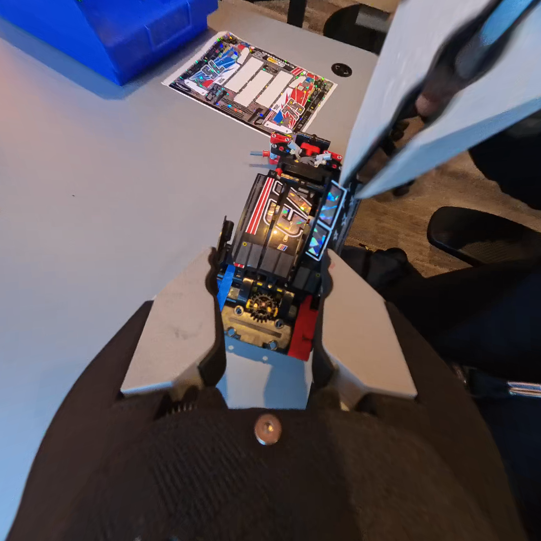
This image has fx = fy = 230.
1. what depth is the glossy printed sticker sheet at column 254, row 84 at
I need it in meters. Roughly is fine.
0.33 m
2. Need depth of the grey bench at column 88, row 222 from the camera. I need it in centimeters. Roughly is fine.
23 cm
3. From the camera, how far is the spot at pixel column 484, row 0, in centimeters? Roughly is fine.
8 cm
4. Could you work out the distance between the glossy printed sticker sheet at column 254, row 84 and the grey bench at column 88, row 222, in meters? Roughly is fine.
0.29 m
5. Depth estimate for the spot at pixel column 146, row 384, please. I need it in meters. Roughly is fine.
0.06 m
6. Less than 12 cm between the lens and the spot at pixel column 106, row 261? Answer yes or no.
no
